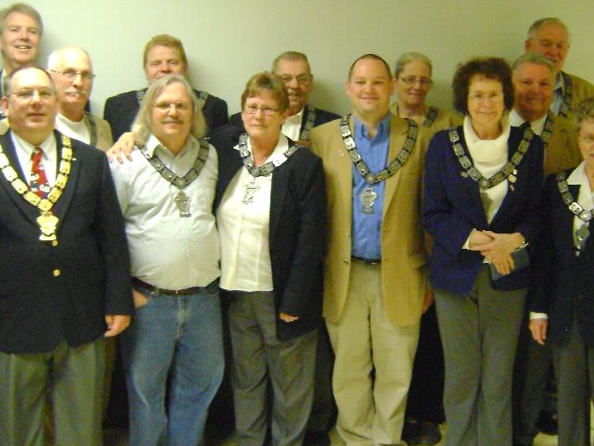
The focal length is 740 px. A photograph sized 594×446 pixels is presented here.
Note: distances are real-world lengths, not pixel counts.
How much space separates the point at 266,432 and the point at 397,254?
991 millimetres

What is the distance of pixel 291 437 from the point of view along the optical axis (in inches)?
121

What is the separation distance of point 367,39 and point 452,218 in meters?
1.29

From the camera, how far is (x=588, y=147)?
8.48ft

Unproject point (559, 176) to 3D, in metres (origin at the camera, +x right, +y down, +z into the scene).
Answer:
(0.97, -0.17, 2.71)

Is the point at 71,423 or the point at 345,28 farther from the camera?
the point at 345,28

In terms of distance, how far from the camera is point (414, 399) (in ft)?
11.5

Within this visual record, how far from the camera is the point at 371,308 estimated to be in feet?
9.69

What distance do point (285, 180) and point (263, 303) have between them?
495 millimetres

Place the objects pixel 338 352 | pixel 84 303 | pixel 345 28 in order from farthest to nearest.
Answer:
pixel 345 28 > pixel 338 352 > pixel 84 303

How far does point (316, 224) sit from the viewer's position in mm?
2793

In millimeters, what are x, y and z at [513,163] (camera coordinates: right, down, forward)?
(791, -219, 2689)

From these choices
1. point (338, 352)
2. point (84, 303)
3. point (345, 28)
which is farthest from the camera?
point (345, 28)

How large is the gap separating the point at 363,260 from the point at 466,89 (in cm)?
78

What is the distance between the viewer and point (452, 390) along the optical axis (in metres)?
2.90

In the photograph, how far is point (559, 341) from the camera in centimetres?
272

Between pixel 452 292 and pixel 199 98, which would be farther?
pixel 199 98

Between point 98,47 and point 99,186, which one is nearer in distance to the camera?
point 99,186

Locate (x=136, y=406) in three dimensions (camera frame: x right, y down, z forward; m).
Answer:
(-0.62, 0.71, 2.91)

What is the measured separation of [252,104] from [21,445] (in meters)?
1.44

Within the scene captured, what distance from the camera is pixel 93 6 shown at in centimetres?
343

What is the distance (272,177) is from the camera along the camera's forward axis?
9.16 feet

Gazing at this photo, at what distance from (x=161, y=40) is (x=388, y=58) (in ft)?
3.76
